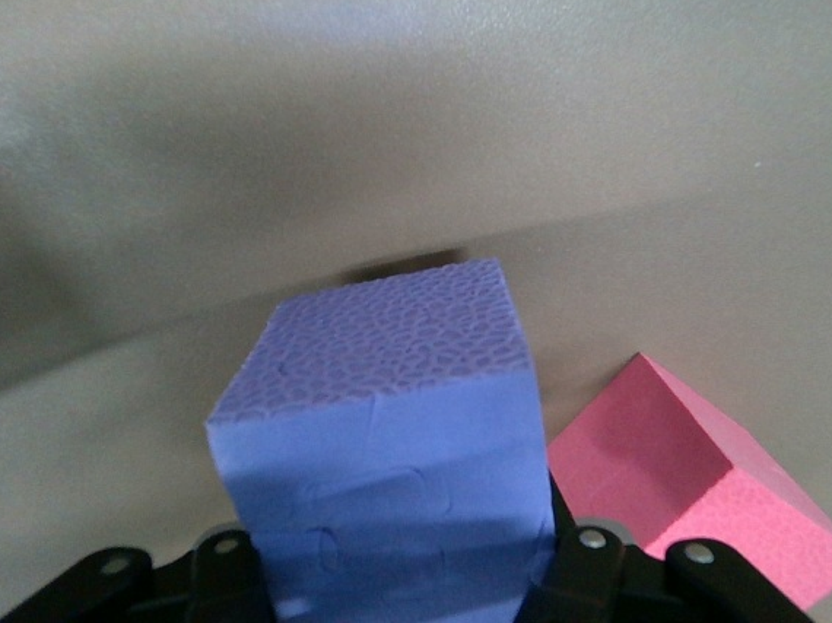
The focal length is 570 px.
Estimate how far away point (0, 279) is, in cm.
16.0
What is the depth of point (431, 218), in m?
0.166
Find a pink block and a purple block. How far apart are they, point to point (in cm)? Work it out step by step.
Pink block: at (650, 458), depth ~ 16.3 cm
Purple block: at (377, 436), depth ~ 10.0 cm
Gap in the image plane ~ 7.4 cm
Depth gap = 16.3 - 10.0 = 6.3 cm
Distance = sqrt(gap in the image plane**2 + depth gap**2) = sqrt(7.4**2 + 6.3**2) = 9.7 cm
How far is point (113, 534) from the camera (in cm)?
19.7
